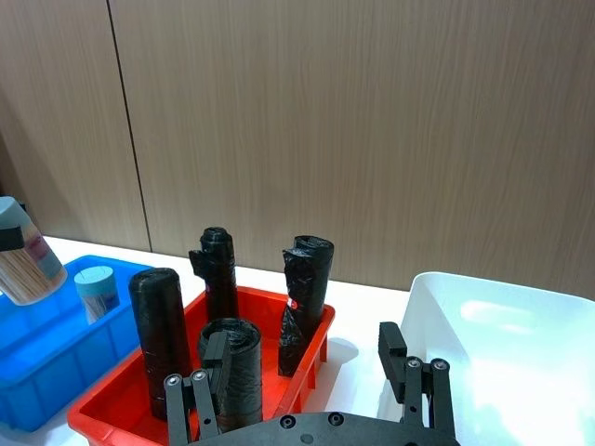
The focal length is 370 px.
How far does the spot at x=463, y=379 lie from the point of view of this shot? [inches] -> Close to 17.1 inches.
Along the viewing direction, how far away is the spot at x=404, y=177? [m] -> It's about 0.558 metres away.
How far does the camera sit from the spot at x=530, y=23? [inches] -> That's 17.6 inches.
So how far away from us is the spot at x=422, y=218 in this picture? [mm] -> 572 millimetres.
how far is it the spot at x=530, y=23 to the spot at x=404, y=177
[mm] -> Approximately 242 millimetres.
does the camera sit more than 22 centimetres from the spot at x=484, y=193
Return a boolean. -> True
